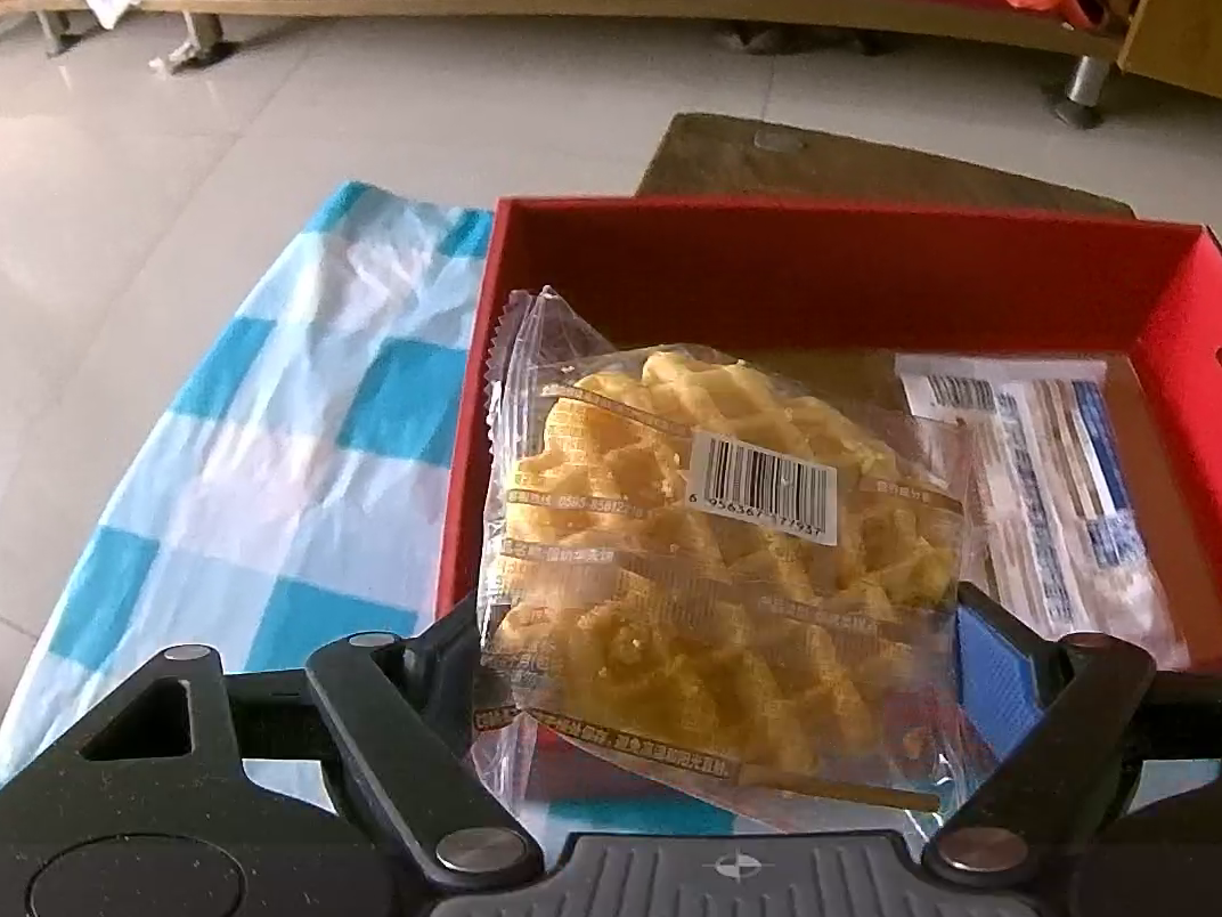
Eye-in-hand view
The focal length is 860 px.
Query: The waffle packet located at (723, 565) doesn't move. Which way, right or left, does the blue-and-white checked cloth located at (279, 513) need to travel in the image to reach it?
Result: Right
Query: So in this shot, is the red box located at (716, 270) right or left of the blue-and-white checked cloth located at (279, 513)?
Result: Right
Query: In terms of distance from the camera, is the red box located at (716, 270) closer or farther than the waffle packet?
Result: Farther
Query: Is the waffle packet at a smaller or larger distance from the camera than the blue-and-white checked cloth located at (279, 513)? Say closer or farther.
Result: Closer
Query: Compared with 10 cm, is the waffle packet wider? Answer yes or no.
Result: No
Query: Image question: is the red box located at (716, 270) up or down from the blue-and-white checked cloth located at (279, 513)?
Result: Up
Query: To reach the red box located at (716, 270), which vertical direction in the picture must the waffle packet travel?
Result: Up
